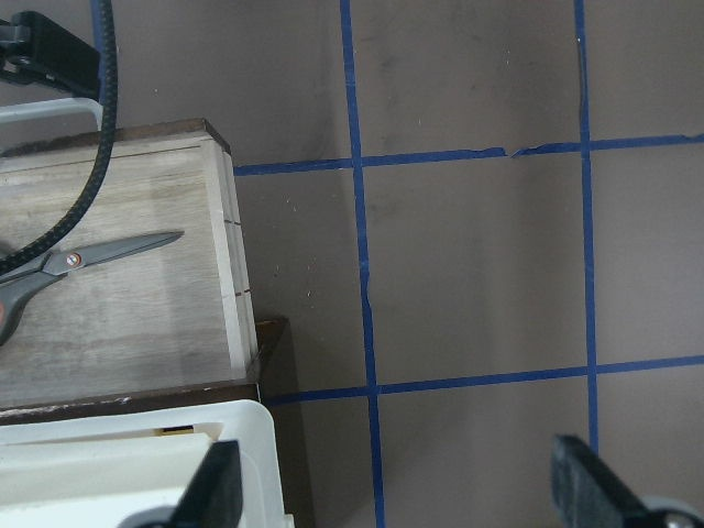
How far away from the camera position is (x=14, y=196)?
1.289 ft

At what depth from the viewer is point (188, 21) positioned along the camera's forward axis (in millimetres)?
496

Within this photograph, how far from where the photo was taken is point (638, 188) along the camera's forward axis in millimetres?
536

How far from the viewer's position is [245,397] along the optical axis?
320 millimetres

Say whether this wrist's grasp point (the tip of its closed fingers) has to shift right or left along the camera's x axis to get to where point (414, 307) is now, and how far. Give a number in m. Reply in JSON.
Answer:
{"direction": "right", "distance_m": 0.051}

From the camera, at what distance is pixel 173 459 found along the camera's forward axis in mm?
258

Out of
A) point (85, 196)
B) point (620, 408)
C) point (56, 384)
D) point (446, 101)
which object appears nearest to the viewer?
point (85, 196)

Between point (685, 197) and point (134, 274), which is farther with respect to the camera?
point (685, 197)

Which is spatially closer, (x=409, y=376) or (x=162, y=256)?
(x=162, y=256)

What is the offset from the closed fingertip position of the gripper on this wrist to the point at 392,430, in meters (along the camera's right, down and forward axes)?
(0.029, 0.119, 0.386)

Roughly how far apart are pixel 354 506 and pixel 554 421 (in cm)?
23.6

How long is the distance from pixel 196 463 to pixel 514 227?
0.398 metres

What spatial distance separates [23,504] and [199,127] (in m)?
0.241

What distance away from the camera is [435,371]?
543 mm

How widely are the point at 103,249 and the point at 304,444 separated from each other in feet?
0.946

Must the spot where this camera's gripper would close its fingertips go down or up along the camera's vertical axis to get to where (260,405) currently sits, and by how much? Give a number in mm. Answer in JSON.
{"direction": "down", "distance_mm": 27}

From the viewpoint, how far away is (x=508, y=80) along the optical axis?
0.518m

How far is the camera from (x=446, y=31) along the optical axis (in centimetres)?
51.0

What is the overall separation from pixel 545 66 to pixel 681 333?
323mm

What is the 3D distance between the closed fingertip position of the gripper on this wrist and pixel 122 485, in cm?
15.2

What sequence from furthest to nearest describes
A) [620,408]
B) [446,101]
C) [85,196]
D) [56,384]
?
[620,408] > [446,101] > [56,384] > [85,196]

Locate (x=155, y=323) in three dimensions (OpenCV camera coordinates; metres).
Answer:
(-0.153, 0.045, 0.397)

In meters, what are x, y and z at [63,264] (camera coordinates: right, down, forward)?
(-0.222, -0.001, 0.390)

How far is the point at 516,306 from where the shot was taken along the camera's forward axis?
541mm

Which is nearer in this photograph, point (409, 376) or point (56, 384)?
point (56, 384)

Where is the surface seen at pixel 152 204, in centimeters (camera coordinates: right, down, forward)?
(-15.6, -4.8, 39.6)

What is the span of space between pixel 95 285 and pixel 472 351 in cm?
36.6
